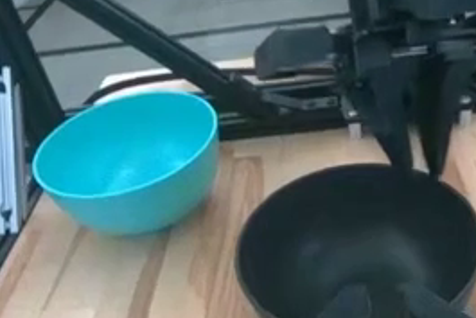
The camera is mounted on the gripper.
Estimate the cyan-blue bowl at (126, 164)'s real width, not how big it looks in the image. [mm] Leave out the unit.
143
